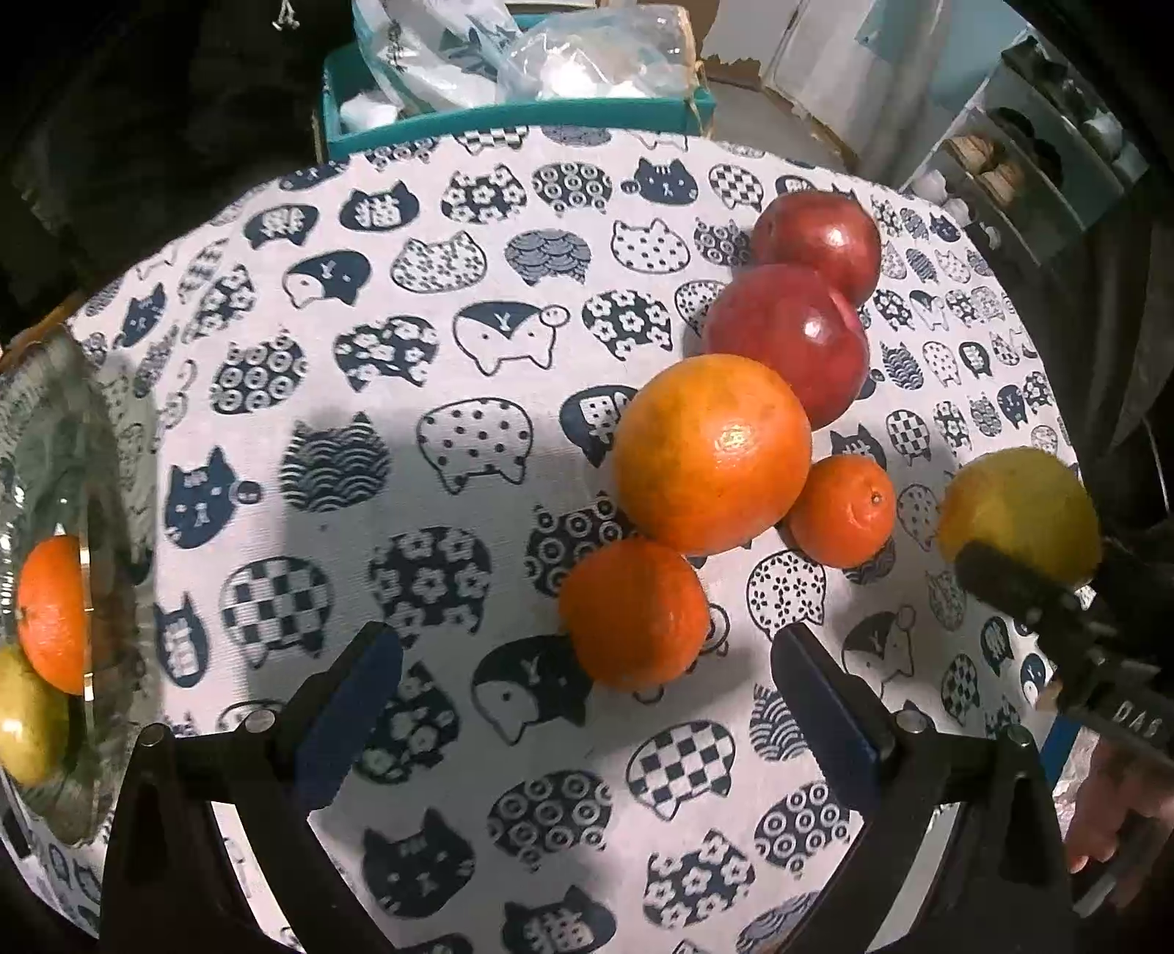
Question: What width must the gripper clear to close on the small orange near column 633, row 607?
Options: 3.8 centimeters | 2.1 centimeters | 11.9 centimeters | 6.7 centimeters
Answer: 3.8 centimeters

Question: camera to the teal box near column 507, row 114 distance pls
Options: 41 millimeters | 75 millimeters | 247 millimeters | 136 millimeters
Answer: 247 millimeters

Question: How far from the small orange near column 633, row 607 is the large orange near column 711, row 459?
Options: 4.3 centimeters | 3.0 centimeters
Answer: 4.3 centimeters

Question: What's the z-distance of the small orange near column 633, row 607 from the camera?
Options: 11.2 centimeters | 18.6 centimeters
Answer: 11.2 centimeters

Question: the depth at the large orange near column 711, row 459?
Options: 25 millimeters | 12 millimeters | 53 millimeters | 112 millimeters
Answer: 112 millimeters

